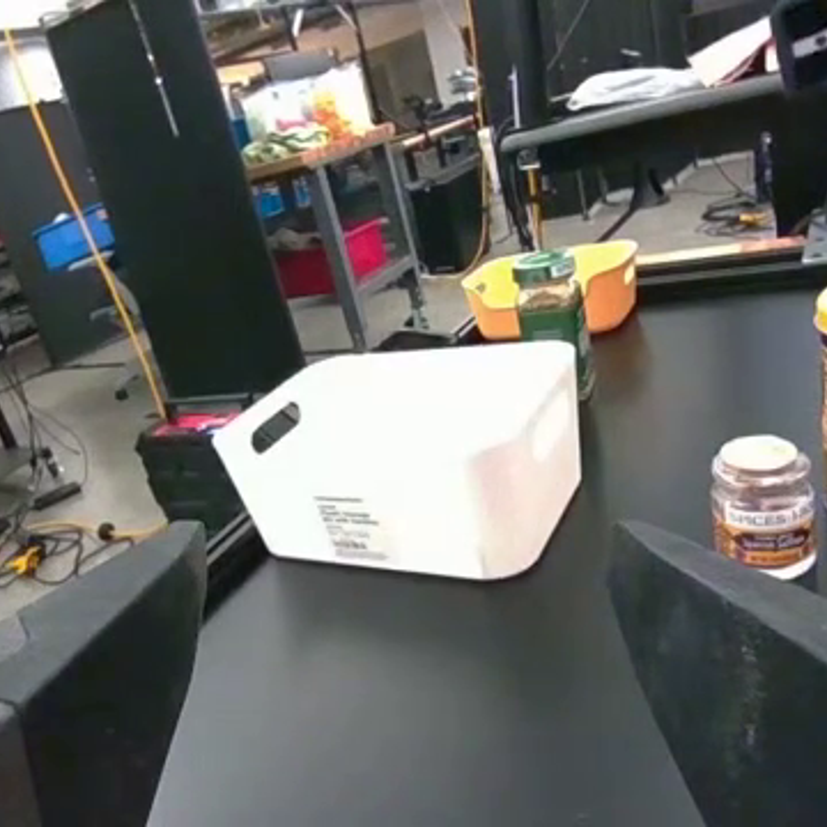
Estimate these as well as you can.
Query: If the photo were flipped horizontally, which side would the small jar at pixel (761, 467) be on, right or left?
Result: Left.
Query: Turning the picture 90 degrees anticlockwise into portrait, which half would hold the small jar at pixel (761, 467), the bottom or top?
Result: Top.
